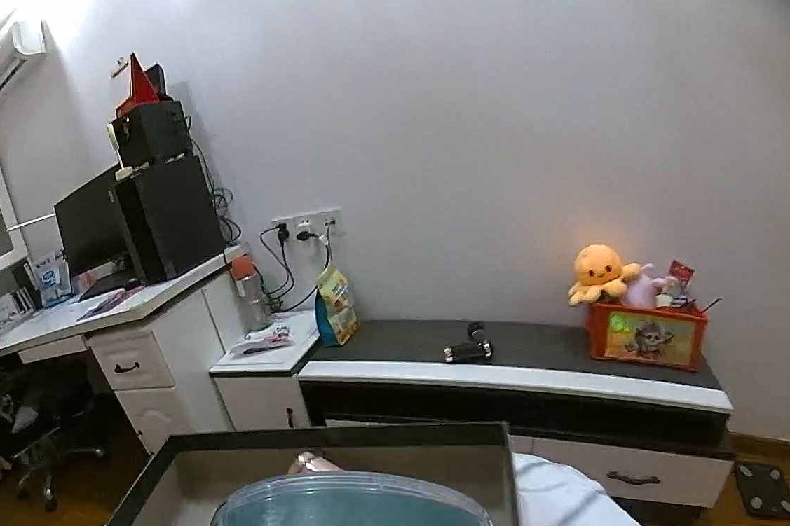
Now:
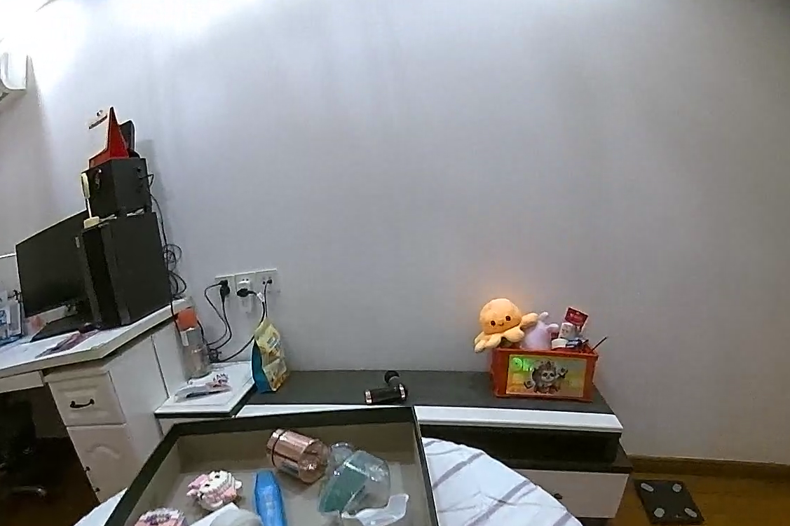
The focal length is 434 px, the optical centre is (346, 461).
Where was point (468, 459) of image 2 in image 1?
[580, 503]
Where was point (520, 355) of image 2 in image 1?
[621, 313]
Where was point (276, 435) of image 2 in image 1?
[302, 459]
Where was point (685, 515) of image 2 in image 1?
[782, 508]
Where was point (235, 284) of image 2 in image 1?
[294, 226]
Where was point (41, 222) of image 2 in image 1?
[78, 179]
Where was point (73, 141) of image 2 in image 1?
[98, 93]
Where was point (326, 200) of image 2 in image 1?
[390, 130]
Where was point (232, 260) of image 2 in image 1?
[290, 200]
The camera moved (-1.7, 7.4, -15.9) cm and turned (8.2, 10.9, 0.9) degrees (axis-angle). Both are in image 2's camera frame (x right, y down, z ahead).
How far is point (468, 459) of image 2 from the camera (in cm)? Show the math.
Match in image 1: (580, 503)
Lens distortion: too large to triangulate
Depth ≈ 46.3 cm
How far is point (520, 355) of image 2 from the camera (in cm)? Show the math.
Match in image 1: (621, 313)
Lens distortion: too large to triangulate
Depth ≈ 118.7 cm
